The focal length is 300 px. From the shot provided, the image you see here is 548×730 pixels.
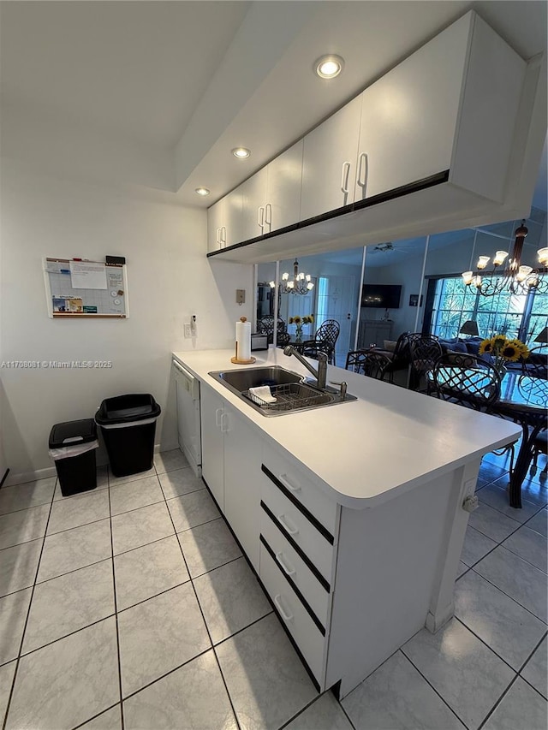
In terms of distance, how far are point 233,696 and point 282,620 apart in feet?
0.92

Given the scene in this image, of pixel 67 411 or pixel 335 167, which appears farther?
pixel 67 411

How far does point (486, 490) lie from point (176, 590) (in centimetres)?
227

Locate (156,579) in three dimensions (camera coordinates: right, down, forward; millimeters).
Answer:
(-596, 1089, 1518)

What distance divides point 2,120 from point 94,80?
77 centimetres

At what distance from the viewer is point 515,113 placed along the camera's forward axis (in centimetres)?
98

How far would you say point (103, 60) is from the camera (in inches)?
54.6

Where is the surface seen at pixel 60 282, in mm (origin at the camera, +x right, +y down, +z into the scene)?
(-1522, -586, 2135)

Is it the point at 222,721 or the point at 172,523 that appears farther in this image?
the point at 172,523

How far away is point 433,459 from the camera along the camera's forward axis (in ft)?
3.17

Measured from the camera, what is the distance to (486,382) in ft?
7.50

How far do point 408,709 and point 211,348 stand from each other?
247 centimetres

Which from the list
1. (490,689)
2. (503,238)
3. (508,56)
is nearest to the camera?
(508,56)

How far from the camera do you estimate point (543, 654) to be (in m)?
1.24

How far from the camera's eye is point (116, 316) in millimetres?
2361

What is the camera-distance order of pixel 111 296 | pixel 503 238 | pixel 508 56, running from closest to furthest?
pixel 508 56 → pixel 111 296 → pixel 503 238

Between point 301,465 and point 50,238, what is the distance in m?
2.32

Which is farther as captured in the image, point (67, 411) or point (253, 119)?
point (67, 411)

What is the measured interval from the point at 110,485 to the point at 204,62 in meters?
2.63

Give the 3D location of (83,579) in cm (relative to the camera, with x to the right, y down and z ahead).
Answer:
(-96, 108, 150)

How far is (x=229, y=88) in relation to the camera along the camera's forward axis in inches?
52.0

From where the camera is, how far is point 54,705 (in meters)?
1.04

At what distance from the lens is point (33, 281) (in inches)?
81.1
